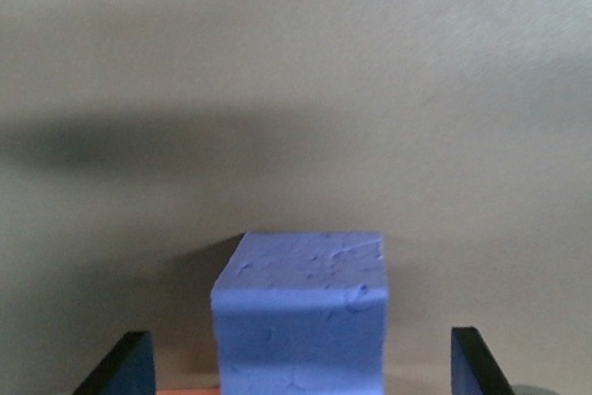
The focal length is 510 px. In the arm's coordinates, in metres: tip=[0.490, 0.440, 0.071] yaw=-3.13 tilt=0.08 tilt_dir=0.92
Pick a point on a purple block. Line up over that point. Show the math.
Purple block: at (298, 332)
Where the gripper would land: (306, 323)
Error right in the image ≈ -0.003 m
Error up in the image ≈ -0.003 m
Image right, in the arm's axes = (cos(yaw), sin(yaw)) = (cos(-3.13), sin(-3.13)) = (-1.000, -0.012)
Image up, in the arm's axes = (-sin(yaw), cos(yaw)) = (0.012, -1.000)
Move = error right × image right + error up × image up = -0.003 × (-1.000, -0.012) + (-0.003) × (0.012, -1.000) = (0.003, 0.003) m
New position = tip + move = (0.490, 0.440) + (0.003, 0.003) = (0.493, 0.443) m
Length of the move = √(0.003² + 0.003²) = 0.004 m
Lined up already (within 0.02 m)? 0.004 < 0.02, so yes
